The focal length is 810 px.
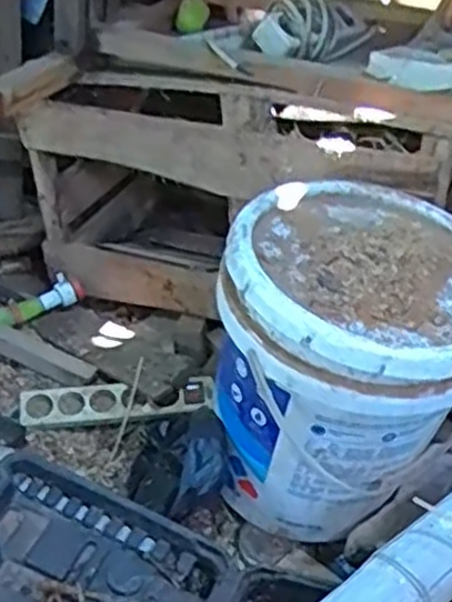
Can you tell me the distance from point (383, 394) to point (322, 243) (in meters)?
0.20

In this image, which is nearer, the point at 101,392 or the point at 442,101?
the point at 442,101

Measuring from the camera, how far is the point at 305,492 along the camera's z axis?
35.65 inches

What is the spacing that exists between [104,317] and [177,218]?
14.30 inches

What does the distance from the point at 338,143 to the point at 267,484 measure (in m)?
0.41

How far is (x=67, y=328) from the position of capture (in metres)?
1.25

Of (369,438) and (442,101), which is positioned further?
(442,101)

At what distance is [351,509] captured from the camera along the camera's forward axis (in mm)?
934

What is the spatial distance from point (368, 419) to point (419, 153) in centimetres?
32.7

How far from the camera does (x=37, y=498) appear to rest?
34.29 inches

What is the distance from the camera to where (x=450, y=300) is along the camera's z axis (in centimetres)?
84.9

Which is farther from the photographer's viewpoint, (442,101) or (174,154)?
(174,154)

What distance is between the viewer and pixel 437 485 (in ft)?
3.17

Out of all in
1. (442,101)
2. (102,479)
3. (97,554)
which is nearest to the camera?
(97,554)

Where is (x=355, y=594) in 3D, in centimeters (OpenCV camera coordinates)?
(12.2, 27.5, 73.1)

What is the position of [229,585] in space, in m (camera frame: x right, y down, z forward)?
(0.003, 0.301, 0.826)

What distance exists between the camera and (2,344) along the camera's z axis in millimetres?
1188

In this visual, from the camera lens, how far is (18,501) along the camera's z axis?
86.0cm

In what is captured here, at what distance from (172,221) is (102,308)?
33.6 centimetres

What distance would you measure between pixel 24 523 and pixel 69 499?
5.4 centimetres

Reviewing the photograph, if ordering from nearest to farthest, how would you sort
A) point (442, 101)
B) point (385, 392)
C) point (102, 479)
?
point (385, 392)
point (442, 101)
point (102, 479)

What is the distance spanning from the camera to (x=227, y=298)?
83.3cm

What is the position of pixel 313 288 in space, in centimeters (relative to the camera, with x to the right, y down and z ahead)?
(8.7, -1.1, 81.5)
